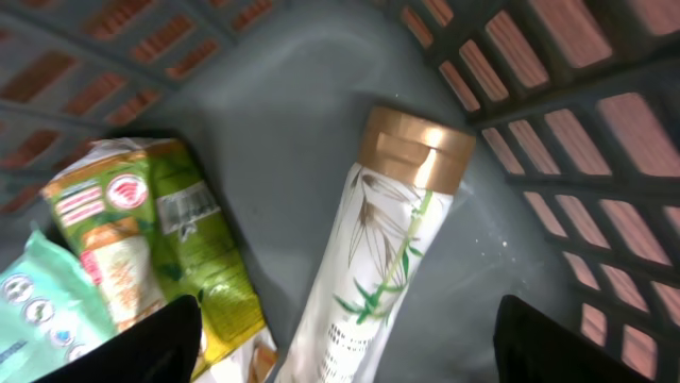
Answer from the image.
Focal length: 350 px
Please determine the vector pointing from the gripper's fingertips to the teal wipes pack, with components in centimeters along the camera axes (x right, y down, z forward).
(-14.6, 3.2, 8.1)
where's the white Pantene bottle relative to the fingertips? xyz in centimeters, axes x right, y down, z forward
(2.6, -4.0, 4.0)
